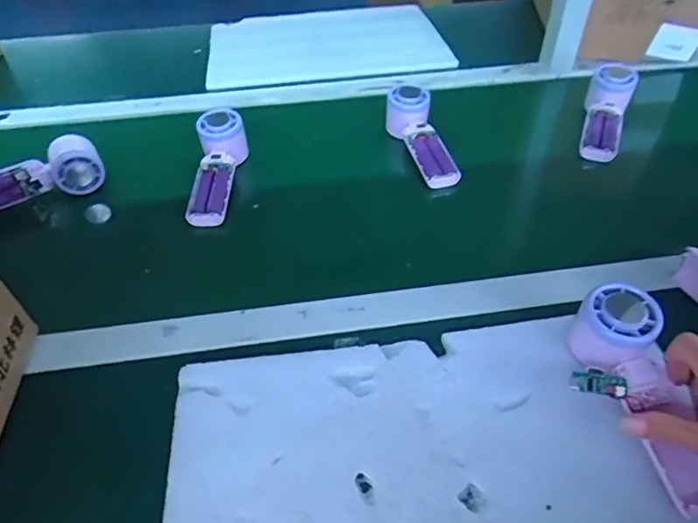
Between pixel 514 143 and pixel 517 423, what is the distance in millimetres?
646

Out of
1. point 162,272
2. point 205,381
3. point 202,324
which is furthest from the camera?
point 162,272

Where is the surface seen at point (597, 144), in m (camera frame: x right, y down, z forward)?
(0.309, -0.145, 0.638)

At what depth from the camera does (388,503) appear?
1.170 ft

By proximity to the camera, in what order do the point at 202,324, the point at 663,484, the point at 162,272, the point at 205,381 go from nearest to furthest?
the point at 663,484 < the point at 205,381 < the point at 202,324 < the point at 162,272

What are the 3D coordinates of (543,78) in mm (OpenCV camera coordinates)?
(306, -288, 809)

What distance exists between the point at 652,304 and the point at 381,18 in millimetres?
779

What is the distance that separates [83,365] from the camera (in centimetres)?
45.0

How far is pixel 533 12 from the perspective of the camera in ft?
3.081

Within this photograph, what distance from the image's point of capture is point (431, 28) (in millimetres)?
882

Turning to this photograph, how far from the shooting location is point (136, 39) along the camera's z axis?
92.5cm

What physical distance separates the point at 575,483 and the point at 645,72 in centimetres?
77.8

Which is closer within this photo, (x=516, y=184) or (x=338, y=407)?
(x=338, y=407)

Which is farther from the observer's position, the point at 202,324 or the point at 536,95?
the point at 536,95

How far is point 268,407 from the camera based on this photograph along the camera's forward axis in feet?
1.324

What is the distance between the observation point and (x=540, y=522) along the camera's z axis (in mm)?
346

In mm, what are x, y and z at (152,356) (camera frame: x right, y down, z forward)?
(-175, 84, 457)

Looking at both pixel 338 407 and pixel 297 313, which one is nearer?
pixel 338 407

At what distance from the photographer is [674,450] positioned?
35.3 centimetres

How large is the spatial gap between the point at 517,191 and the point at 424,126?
1.276 feet

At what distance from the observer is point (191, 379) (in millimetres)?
422

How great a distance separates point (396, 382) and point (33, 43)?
934 mm

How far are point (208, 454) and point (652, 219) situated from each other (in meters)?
0.888
